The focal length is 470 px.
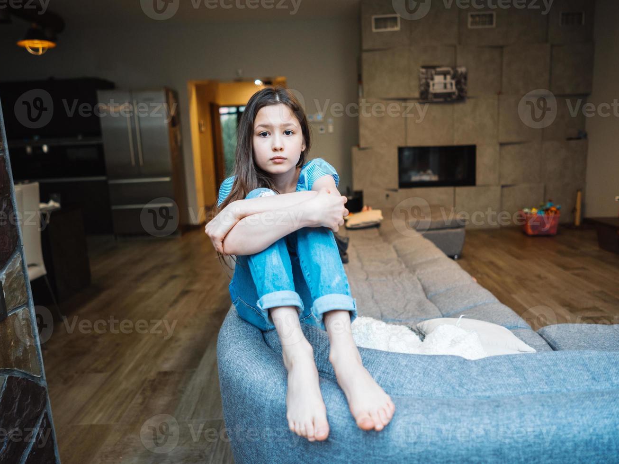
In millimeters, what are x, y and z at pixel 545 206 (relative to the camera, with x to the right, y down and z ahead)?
(2610, -280, 5131)

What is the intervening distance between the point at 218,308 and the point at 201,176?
4.02 metres

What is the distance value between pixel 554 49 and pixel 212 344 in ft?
16.5

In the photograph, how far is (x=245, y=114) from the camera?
1421 millimetres

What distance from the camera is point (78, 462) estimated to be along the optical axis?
163 cm

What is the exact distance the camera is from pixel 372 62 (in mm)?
5335

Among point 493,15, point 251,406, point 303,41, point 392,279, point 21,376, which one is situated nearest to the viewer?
point 251,406

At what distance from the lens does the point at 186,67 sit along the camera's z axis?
6.24m

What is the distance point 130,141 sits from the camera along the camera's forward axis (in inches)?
228

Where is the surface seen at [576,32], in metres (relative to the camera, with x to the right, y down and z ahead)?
(3.02, -2.25, 5.23)

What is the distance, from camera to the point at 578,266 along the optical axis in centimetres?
370

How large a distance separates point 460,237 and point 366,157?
6.07ft

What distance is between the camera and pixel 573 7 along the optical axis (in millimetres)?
5172

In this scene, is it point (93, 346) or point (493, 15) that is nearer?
point (93, 346)

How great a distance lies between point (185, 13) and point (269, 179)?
16.2 ft

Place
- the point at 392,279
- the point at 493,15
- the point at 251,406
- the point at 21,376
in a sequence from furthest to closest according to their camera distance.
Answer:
the point at 493,15
the point at 392,279
the point at 21,376
the point at 251,406

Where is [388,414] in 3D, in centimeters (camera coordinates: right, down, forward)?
(14, 31, 80)

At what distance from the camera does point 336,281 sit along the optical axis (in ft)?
3.55

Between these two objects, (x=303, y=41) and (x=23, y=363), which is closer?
(x=23, y=363)

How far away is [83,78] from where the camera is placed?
5883 mm

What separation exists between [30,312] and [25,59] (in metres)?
6.37

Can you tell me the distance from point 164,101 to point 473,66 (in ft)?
12.1

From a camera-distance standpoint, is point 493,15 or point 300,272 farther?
point 493,15
